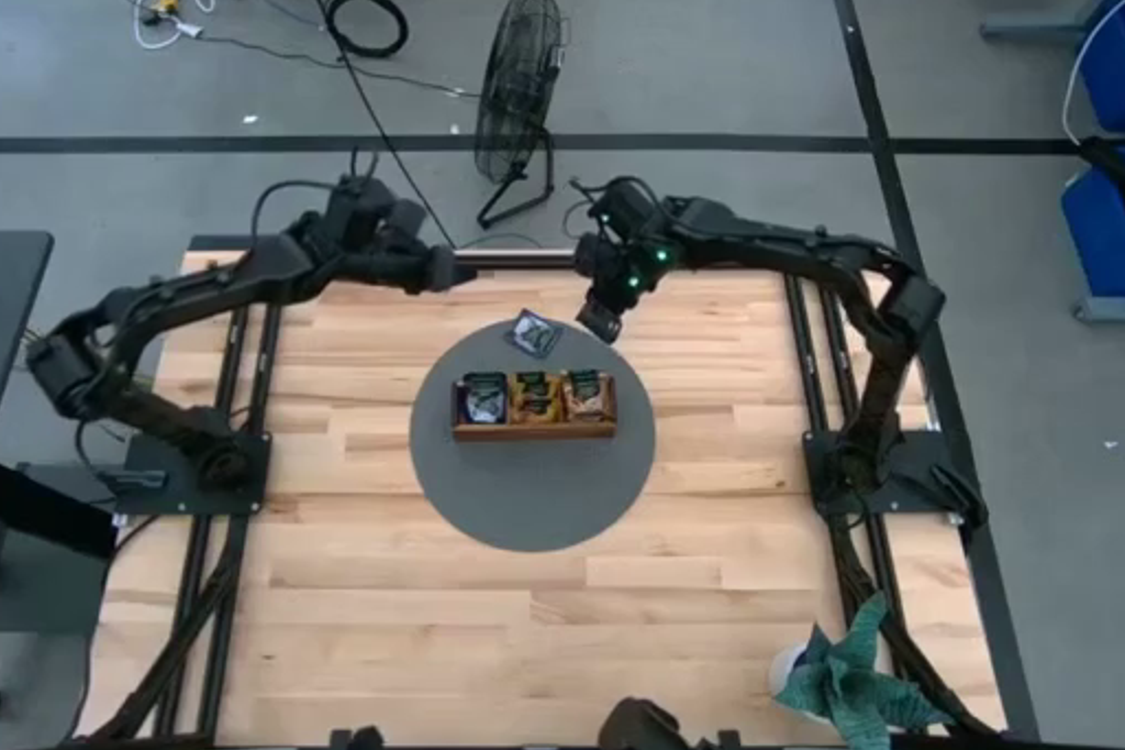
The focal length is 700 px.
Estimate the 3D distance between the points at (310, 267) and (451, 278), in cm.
16.3
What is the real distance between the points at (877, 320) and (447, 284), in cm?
47.3
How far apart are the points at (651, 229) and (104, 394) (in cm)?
62.2
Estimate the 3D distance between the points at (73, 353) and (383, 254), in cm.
34.6
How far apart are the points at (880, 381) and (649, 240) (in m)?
0.312
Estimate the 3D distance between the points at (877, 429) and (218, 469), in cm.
85.5
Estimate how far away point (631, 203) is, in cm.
86.3
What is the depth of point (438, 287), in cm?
83.8
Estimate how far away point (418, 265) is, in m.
0.889
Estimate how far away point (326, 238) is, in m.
0.810
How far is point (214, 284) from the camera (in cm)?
73.3
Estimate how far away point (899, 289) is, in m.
0.723
